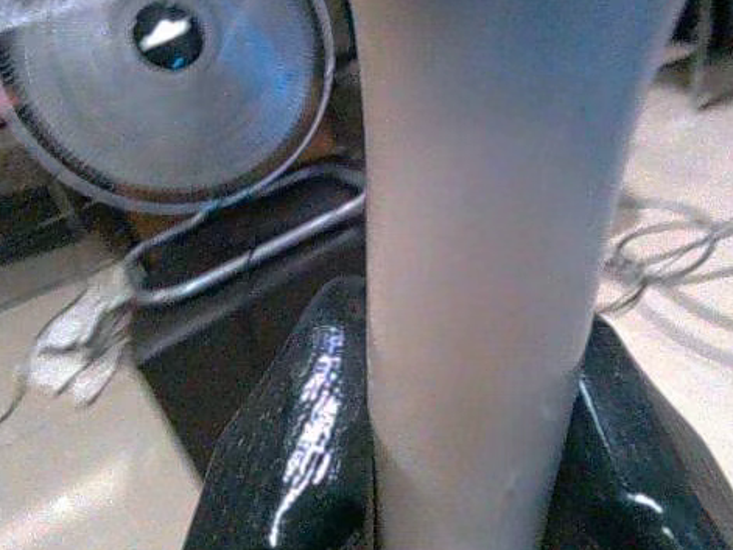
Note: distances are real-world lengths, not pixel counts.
What's the length of the vector from the spot at pixel (112,356) to the spot at pixel (494,89)? Tell me briefly. -> Roughly 1.315 meters in a straight line.
What's the length of the vector from the round standing fan at (156,49) to the spot at pixel (441,461)? Tell me briefly. -> Roughly 0.839 meters in a straight line.
What's the length of the vector from the spot at pixel (333,446) to the spot at pixel (301,95)? Tell me briefly. -> Roughly 0.874 meters in a straight line.
What's the length of the vector from the spot at pixel (547,469) to the spot at pixel (262,144)? Tell me briefly. -> Roughly 0.855 meters in a straight line.
Is the spot at pixel (112,356) more in the foreground than the spot at pixel (262,144)? -> No
